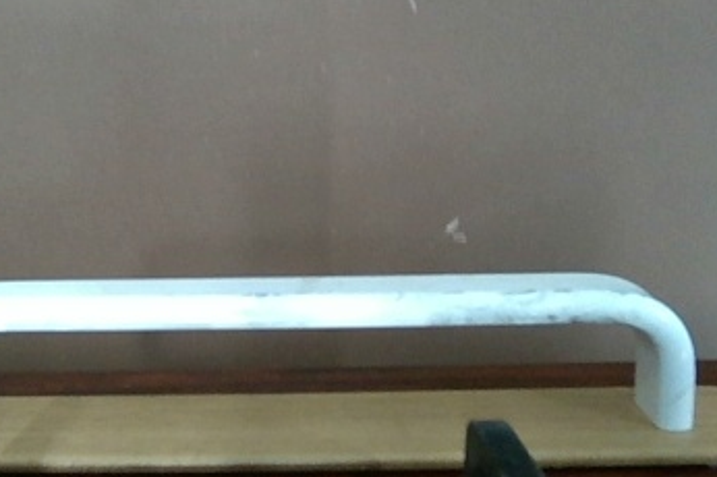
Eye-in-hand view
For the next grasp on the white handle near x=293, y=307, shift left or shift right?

right

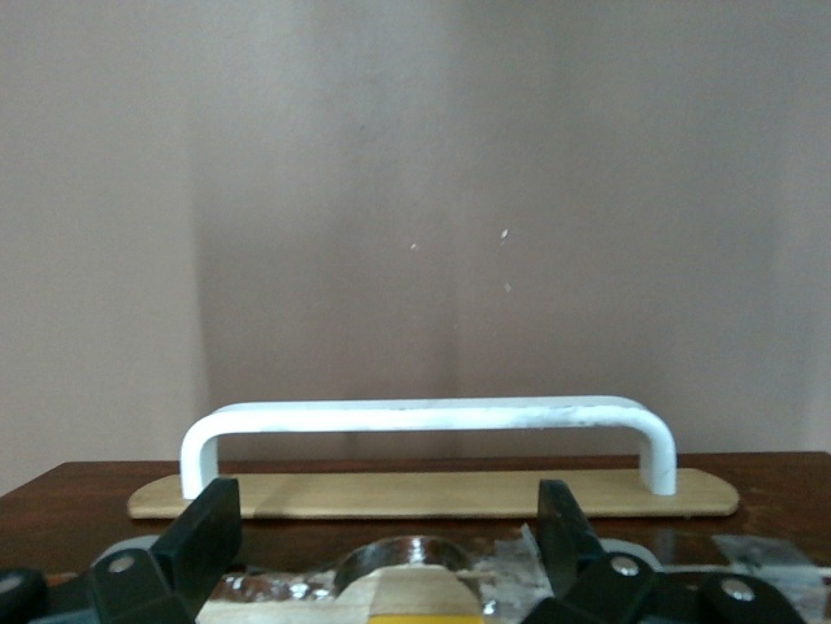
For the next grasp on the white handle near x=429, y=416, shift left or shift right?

right

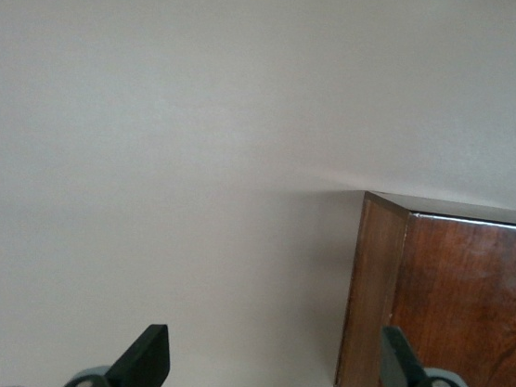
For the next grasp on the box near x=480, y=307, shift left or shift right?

right

